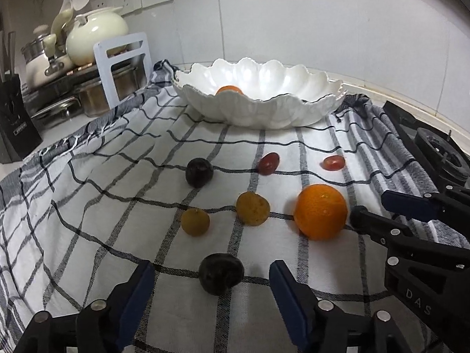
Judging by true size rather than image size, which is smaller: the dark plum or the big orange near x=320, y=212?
The dark plum.
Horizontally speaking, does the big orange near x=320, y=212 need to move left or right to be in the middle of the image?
Left.
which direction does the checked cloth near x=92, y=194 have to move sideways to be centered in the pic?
Right.
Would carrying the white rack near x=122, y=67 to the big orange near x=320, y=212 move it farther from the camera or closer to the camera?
Closer.
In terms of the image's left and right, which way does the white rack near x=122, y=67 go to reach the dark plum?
Right.
